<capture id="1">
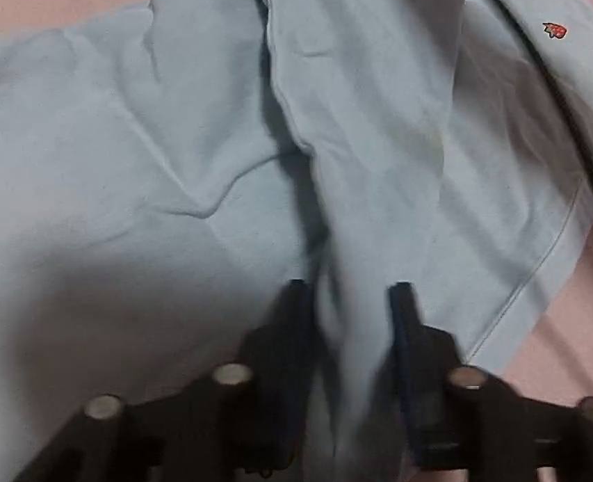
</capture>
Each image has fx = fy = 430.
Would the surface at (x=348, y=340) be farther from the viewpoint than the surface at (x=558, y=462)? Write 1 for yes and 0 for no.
1
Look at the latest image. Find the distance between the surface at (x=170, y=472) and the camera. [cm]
6.1 centimetres
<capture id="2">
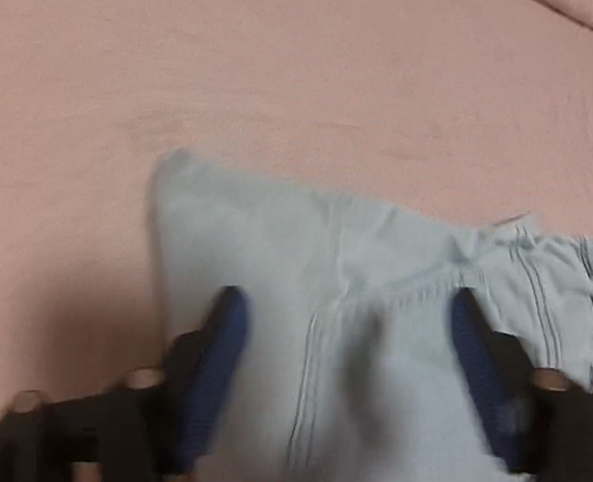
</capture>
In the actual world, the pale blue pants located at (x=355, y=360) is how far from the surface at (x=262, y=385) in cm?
4.0 centimetres
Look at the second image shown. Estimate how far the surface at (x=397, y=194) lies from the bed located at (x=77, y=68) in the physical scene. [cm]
18.1 centimetres
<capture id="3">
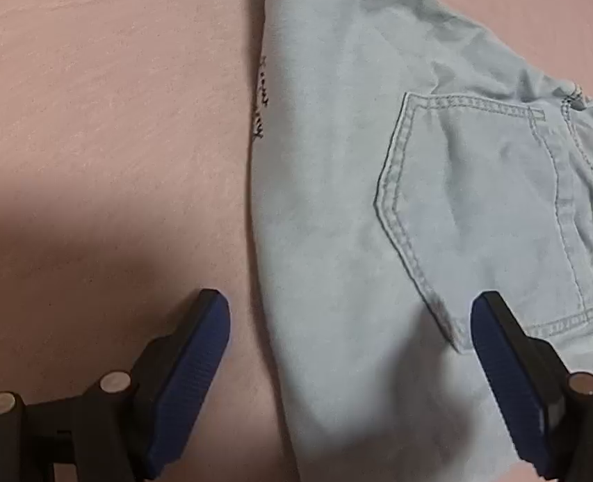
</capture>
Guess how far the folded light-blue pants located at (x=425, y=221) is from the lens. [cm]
13.7 centimetres
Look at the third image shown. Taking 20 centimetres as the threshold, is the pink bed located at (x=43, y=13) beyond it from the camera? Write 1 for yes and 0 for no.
0
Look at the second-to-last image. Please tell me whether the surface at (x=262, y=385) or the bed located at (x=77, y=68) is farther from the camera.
The bed located at (x=77, y=68)
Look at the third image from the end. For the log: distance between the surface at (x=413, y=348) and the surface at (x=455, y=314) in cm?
5.5 centimetres
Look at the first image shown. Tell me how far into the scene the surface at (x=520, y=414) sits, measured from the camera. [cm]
6.6 centimetres
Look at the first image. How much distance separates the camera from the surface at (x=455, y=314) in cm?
14.5 centimetres
